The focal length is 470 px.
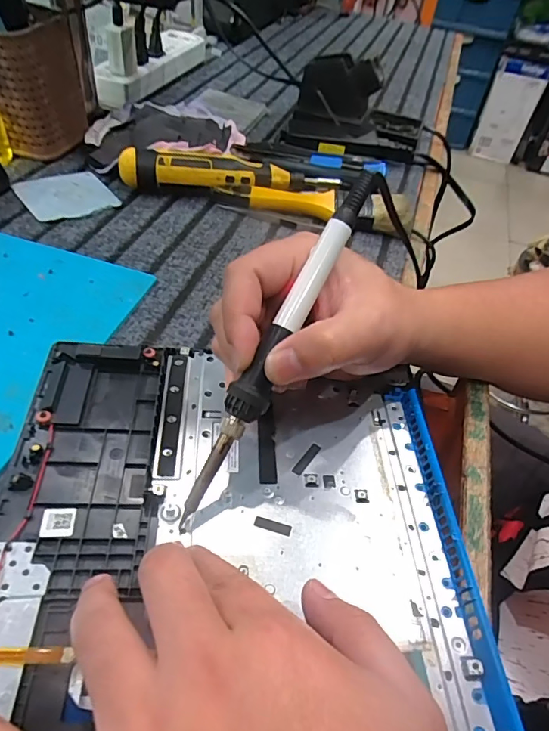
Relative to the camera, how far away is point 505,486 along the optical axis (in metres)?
0.475

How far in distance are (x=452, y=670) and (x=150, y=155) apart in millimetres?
476

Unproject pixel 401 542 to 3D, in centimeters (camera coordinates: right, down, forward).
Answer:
(6.8, 9.5, 24.4)

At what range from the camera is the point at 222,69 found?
811mm

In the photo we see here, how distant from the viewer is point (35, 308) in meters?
0.346

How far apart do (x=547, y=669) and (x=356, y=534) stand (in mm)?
146

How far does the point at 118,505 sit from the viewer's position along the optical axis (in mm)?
243

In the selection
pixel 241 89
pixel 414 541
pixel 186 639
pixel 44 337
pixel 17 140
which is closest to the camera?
pixel 186 639

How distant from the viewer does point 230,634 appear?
141 mm

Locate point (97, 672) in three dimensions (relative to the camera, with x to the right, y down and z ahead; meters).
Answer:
(-0.055, 0.097, 0.141)

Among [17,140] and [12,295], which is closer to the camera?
[12,295]

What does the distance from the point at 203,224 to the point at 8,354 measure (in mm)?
220

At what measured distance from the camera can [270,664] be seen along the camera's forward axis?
0.129 meters

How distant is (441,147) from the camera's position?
0.689 m

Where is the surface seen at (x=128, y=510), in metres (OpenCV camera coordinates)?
(-0.076, 0.077, 0.242)

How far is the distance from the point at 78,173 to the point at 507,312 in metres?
0.427

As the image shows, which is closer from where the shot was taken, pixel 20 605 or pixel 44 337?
pixel 20 605

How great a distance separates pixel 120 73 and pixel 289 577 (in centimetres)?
65.5

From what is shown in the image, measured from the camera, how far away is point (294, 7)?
1.193 meters

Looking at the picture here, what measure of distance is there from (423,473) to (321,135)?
1.451 ft

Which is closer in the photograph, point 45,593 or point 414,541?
point 45,593

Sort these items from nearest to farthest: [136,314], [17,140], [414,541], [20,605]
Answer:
1. [20,605]
2. [414,541]
3. [136,314]
4. [17,140]

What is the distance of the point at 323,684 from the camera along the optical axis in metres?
0.127
